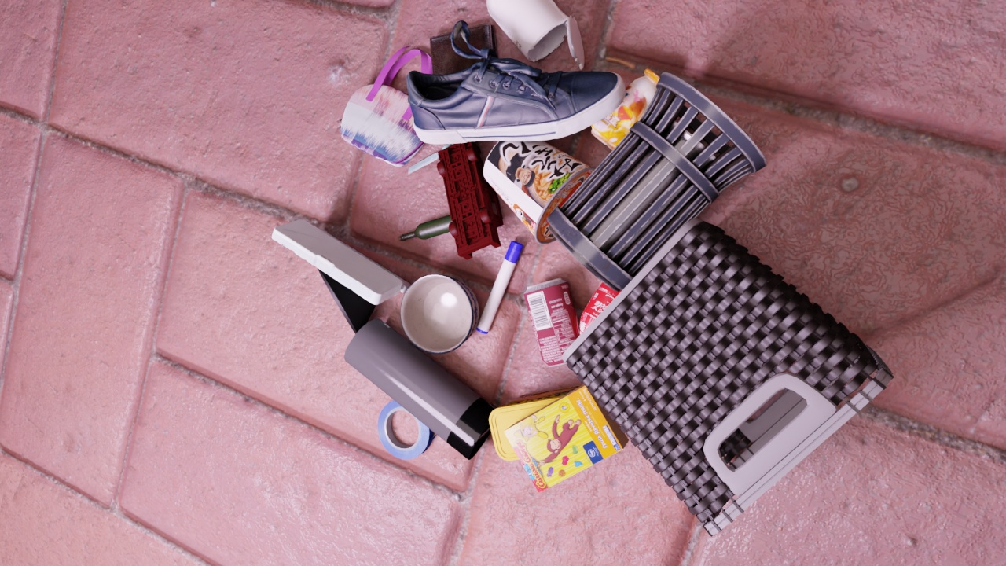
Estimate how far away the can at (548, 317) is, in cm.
100.1
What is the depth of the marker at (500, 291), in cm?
105.1
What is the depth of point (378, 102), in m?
1.035
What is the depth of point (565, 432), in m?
0.892
